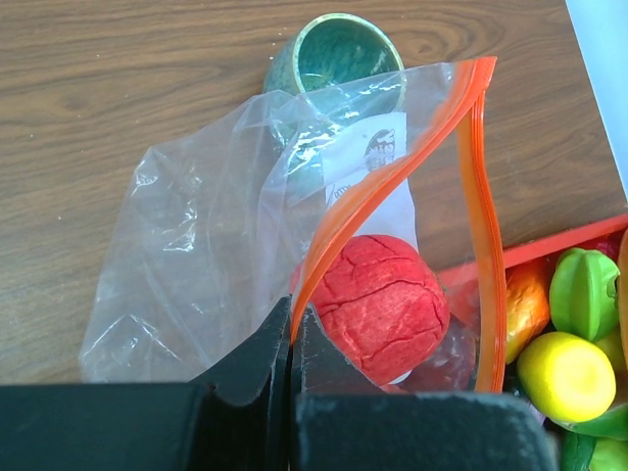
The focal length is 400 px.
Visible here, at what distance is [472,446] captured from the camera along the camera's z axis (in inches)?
1.19

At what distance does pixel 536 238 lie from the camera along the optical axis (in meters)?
0.453

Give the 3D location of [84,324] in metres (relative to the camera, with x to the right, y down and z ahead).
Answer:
(-0.164, 0.064, 0.283)

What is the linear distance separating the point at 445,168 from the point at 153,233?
11.46 inches

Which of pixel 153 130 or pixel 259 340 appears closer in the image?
pixel 259 340

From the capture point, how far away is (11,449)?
1.18 inches

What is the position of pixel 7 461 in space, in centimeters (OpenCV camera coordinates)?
(-2.3, 1.7, 2.9)

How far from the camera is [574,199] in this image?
483mm

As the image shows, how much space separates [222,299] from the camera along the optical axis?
318 millimetres

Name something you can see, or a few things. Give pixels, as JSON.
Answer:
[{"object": "zipper", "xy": [484, 229]}]

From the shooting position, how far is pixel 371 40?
0.311 meters

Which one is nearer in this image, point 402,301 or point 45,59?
point 402,301

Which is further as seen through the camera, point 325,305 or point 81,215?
point 81,215

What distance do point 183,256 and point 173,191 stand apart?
0.052 metres

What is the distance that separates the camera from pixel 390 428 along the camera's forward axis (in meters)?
0.031

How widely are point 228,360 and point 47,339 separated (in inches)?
9.99

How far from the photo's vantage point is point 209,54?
0.341 metres

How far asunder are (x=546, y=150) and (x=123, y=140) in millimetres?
462
